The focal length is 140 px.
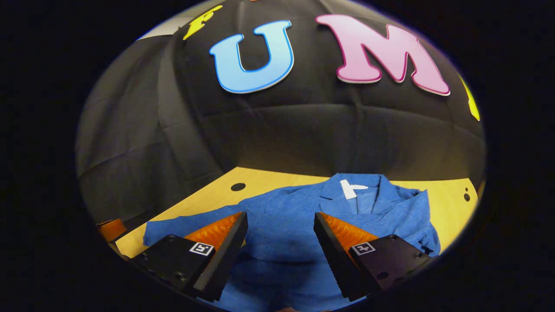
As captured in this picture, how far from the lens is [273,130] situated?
0.45 m

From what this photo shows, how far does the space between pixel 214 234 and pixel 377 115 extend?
0.41 meters

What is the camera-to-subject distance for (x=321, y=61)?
26.8 cm

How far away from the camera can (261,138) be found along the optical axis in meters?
0.49

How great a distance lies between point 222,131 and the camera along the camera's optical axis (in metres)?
0.54

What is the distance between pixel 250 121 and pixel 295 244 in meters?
0.43

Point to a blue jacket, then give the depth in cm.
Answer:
(282, 236), 22.7 cm

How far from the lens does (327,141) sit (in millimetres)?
395

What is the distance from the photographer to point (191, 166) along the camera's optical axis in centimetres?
66.6

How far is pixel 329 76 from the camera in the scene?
284mm

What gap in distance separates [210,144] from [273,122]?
0.38m

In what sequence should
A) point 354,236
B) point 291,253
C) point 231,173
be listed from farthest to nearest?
point 231,173, point 291,253, point 354,236

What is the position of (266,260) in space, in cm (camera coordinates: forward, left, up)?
(18.0, 2.2, -19.7)

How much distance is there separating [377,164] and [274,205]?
1.091 feet

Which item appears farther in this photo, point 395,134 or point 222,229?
point 395,134

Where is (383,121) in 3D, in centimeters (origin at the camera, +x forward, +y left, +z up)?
(27.7, -27.5, 11.5)

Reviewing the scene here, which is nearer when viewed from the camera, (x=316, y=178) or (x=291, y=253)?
(x=291, y=253)

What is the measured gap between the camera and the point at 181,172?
2.095 ft

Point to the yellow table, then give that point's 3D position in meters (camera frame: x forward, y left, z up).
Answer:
[277,180], at (0.505, 0.003, -0.084)
